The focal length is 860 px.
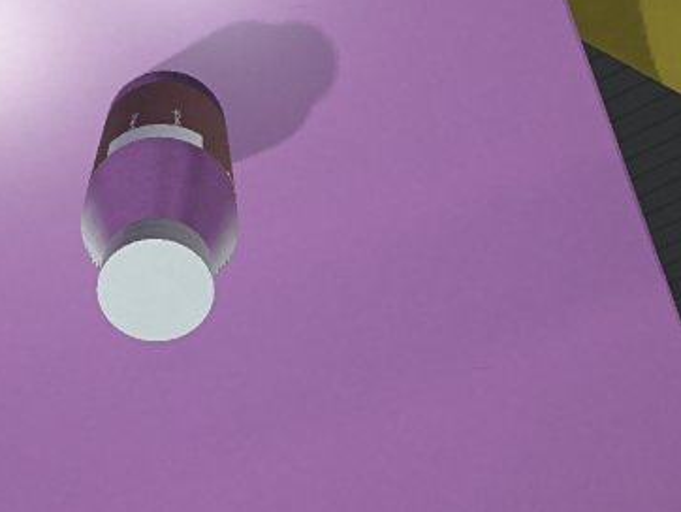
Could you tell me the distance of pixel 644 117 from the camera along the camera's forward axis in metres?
1.318

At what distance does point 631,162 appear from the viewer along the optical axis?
4.423ft

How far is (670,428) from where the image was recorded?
43.9 cm

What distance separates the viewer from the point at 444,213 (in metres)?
0.366

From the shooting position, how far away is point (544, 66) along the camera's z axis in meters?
0.345

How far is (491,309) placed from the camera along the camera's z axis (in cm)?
39.2
